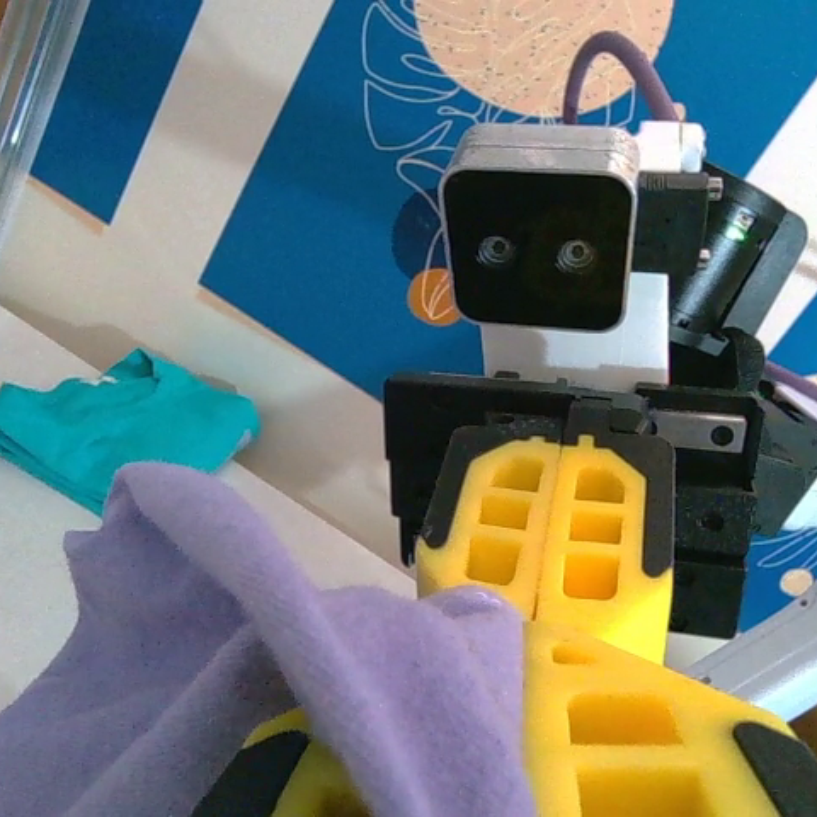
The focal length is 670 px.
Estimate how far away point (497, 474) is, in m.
0.148
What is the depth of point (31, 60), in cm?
64.9
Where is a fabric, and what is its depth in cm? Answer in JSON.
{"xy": [68, 434], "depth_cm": 54.1}
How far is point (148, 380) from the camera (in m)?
0.669
